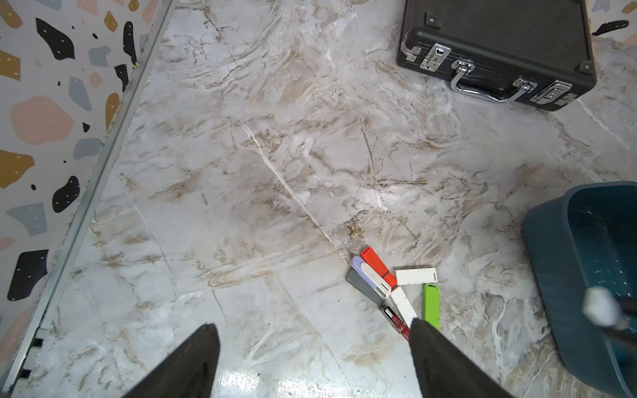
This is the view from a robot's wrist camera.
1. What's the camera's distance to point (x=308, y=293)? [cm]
28 cm.
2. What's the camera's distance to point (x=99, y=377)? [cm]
24 cm.
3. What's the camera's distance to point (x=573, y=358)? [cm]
27 cm.
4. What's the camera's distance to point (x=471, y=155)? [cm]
35 cm.
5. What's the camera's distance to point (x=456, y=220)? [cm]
32 cm.
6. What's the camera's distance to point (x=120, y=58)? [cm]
35 cm.
